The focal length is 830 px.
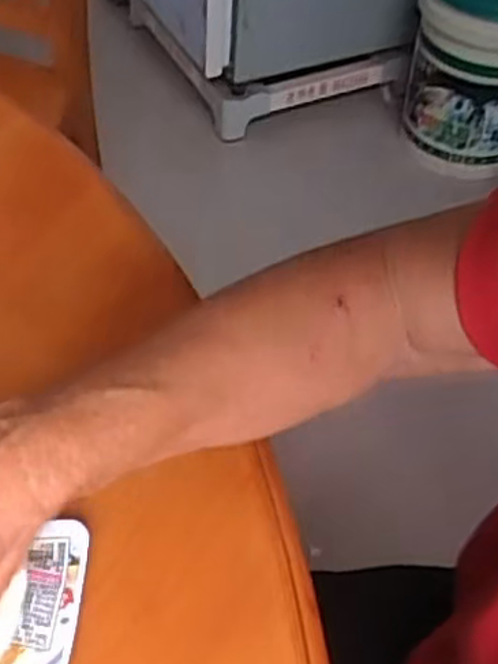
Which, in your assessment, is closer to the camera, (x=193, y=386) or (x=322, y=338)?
(x=193, y=386)

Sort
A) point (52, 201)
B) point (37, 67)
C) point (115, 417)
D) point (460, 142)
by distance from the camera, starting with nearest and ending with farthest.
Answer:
point (115, 417) < point (52, 201) < point (37, 67) < point (460, 142)

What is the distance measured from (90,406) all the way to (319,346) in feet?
0.335

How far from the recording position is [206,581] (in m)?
0.334

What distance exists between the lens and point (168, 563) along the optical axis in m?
0.335

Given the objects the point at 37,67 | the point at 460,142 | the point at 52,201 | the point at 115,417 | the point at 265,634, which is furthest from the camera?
the point at 460,142

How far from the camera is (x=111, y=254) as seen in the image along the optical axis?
46.5 cm

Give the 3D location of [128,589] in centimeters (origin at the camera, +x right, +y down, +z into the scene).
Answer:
(-4.9, 10.4, 32.2)

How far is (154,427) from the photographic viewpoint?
11.48 inches

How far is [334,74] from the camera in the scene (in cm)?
177.6

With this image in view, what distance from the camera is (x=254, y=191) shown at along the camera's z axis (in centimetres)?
170.3

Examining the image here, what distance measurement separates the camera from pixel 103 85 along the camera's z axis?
5.865 feet

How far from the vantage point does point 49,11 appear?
1.129 m

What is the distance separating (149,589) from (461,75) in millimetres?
1439

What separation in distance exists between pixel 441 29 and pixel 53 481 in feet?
4.705

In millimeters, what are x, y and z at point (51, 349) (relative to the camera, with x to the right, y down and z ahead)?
(-104, 10, 430)

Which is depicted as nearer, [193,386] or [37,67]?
[193,386]

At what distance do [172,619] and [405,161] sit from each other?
4.879 ft

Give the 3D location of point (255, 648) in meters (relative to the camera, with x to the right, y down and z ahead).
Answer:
(0.003, 0.127, 0.320)

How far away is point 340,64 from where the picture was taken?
1768mm

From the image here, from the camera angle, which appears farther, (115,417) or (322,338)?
(322,338)

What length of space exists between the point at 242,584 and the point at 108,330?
0.166m

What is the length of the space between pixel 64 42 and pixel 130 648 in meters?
1.015
